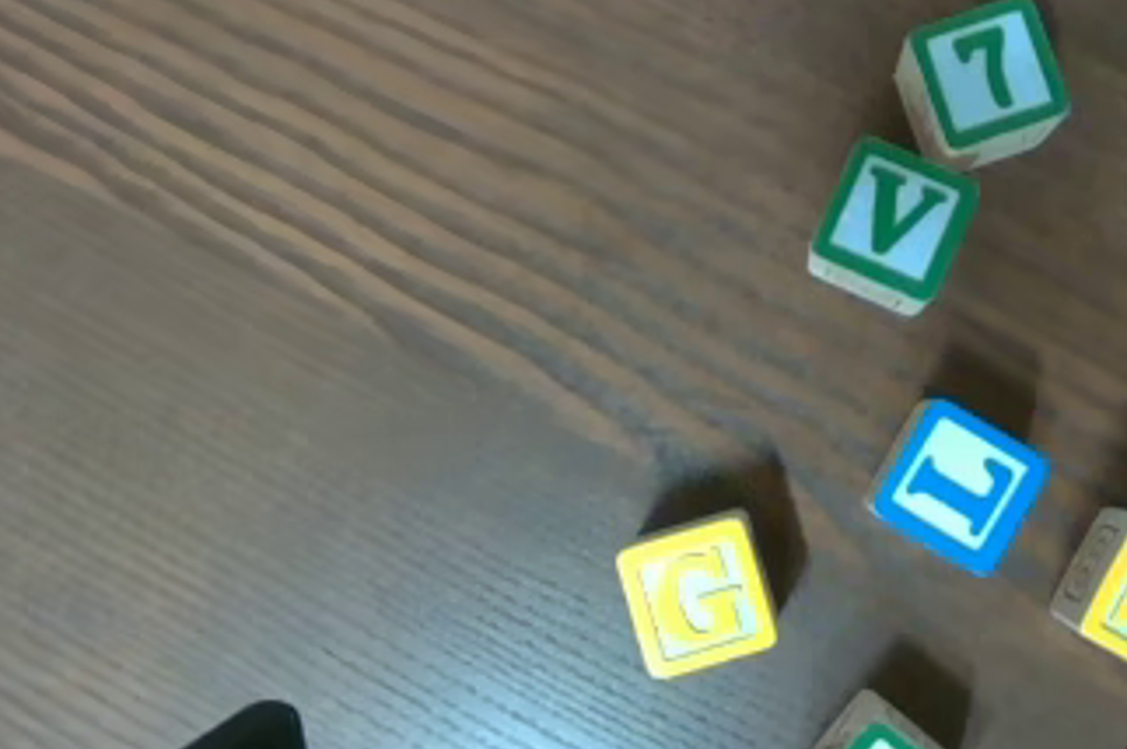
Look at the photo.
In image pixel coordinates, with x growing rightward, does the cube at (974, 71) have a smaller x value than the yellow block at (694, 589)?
No
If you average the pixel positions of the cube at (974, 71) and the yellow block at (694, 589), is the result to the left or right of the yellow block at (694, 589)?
Right
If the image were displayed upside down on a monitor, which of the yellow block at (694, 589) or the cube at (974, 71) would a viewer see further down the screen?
The cube
